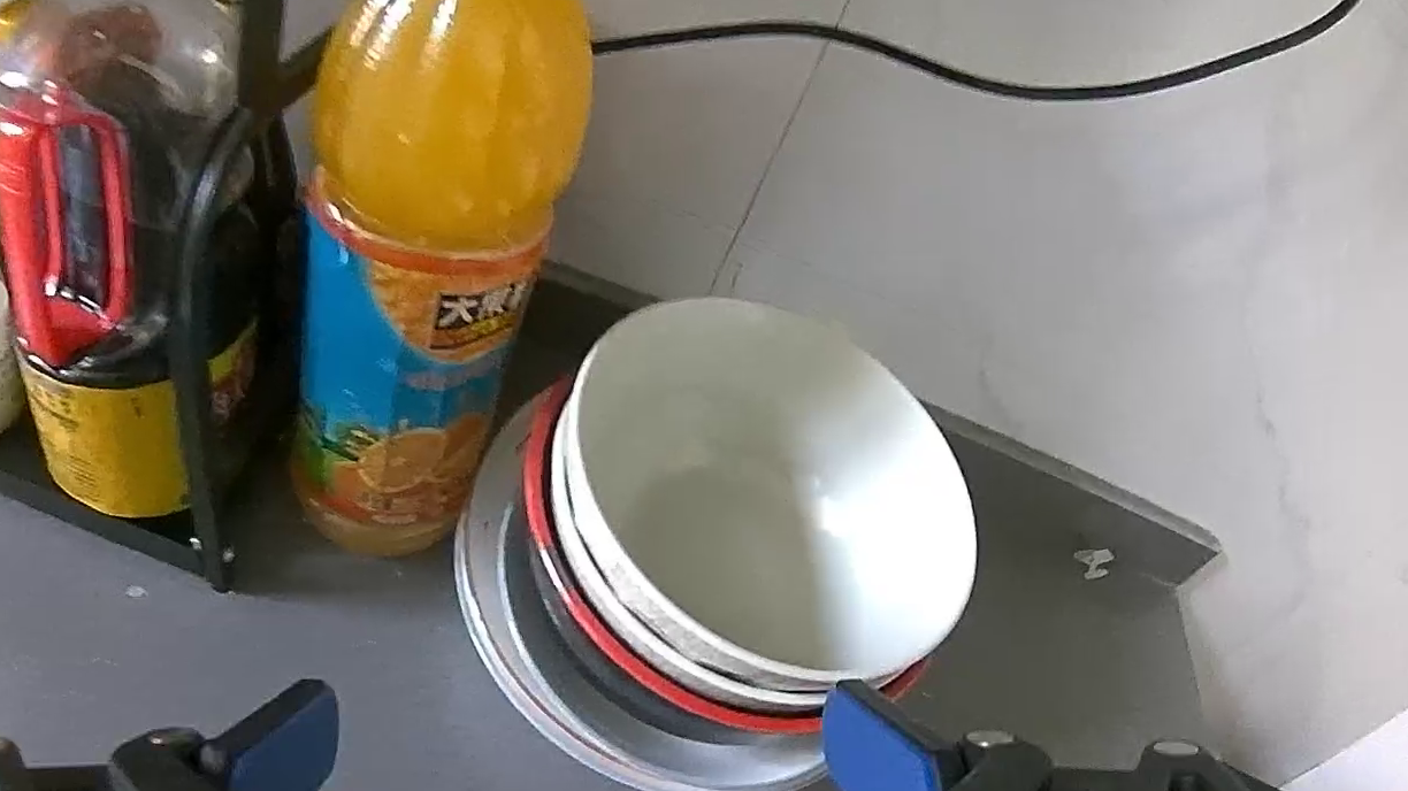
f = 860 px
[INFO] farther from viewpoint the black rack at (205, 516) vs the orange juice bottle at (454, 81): black rack
